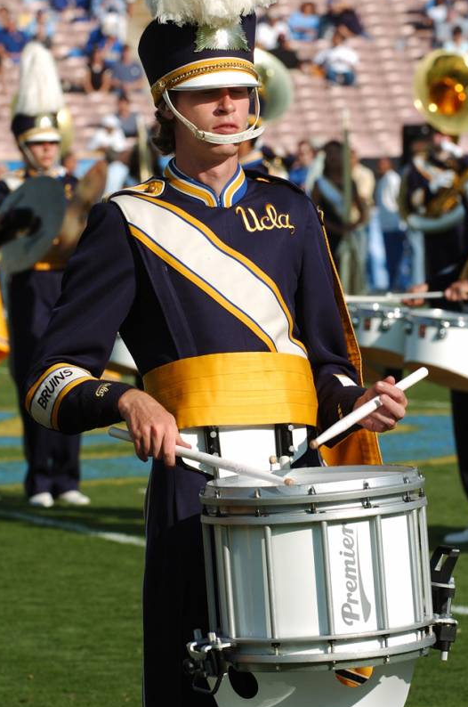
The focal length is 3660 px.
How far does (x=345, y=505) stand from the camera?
6.04m

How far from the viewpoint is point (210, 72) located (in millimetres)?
7000

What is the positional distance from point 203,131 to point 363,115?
4941 cm

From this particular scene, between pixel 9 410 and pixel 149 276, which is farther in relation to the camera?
pixel 9 410

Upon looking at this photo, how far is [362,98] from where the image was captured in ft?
187

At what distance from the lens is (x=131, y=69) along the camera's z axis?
5512cm

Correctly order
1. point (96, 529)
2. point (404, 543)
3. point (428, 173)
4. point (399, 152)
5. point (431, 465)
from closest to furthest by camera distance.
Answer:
point (404, 543) < point (96, 529) < point (431, 465) < point (428, 173) < point (399, 152)

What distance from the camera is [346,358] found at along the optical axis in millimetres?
7321

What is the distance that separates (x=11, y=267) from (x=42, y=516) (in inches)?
63.4

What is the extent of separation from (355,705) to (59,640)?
7152mm

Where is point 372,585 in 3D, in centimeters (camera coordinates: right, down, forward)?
(23, 39, 610)

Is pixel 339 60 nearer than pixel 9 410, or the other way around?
pixel 9 410

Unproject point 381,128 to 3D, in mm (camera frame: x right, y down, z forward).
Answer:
(2250, -3432, 55888)

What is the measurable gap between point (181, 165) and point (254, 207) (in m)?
0.18

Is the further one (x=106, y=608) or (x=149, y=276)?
(x=106, y=608)

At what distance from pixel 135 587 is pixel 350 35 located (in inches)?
1730

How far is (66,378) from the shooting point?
6818 millimetres

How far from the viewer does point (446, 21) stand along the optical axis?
5878 centimetres

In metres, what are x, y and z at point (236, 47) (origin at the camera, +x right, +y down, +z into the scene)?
(0.00, -0.59, 7.08)

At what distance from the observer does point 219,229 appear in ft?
23.1

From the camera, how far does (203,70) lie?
7.00 m

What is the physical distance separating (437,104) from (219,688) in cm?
2302

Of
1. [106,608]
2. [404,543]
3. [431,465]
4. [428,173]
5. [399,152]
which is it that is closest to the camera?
[404,543]
